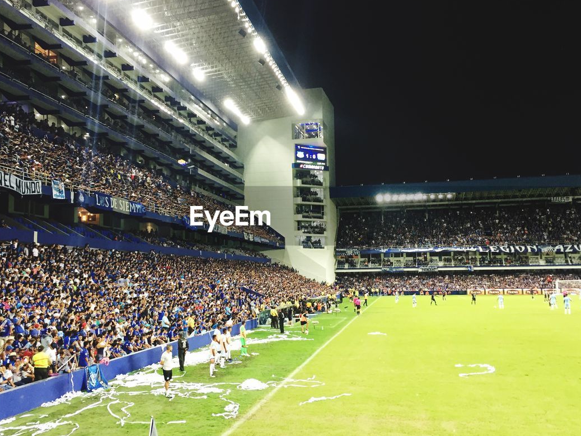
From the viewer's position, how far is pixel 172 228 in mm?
50809

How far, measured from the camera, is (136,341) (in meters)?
20.6

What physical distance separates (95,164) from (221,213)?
2343cm

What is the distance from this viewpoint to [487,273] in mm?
77489

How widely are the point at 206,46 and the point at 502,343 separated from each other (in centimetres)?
4240

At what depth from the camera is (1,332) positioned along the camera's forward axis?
52.0ft

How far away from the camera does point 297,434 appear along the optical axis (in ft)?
36.2

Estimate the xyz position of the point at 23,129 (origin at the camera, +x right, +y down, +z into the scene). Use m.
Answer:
(-17.96, -5.95, 31.25)

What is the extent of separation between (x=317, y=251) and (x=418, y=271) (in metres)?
18.0

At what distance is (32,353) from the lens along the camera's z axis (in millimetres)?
15065

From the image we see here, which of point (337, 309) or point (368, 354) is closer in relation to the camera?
point (368, 354)

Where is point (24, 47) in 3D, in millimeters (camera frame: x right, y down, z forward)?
(-18644, -11941, 32546)

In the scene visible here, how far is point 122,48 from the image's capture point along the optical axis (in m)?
47.1

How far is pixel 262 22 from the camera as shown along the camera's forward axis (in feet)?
161

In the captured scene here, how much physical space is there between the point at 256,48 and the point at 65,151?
26.3 m

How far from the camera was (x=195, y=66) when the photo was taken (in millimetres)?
56739

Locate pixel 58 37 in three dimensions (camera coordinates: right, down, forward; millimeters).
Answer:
(-17503, -13591, 35037)

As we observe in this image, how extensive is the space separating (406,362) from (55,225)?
2390 centimetres

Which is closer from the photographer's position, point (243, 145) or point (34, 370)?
point (34, 370)

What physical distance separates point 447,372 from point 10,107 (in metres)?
32.0

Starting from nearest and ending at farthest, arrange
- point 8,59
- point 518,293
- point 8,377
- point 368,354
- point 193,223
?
point 8,377
point 368,354
point 8,59
point 193,223
point 518,293

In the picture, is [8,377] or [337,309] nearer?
[8,377]

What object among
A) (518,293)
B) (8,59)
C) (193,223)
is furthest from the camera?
(518,293)
